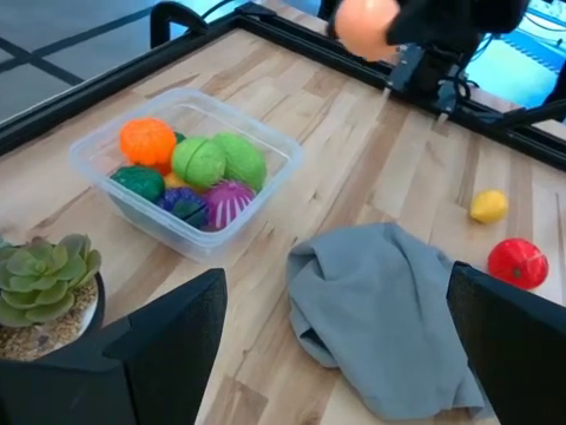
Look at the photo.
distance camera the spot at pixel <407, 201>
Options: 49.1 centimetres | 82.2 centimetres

49.1 centimetres

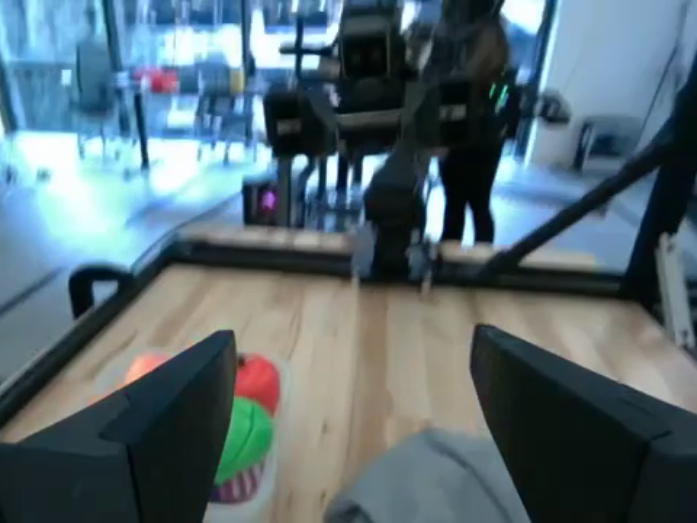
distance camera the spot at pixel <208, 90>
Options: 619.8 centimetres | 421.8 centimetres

421.8 centimetres

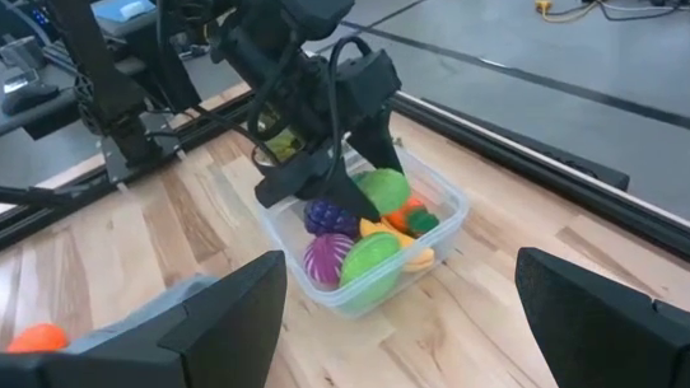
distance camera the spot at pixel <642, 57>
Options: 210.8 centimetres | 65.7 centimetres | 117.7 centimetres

210.8 centimetres

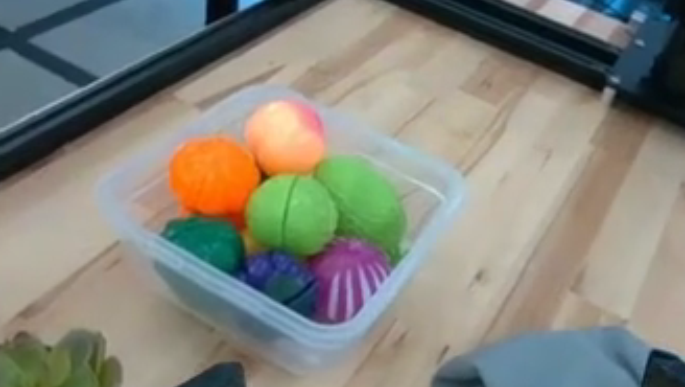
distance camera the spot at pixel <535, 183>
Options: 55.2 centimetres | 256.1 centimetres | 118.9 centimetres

55.2 centimetres

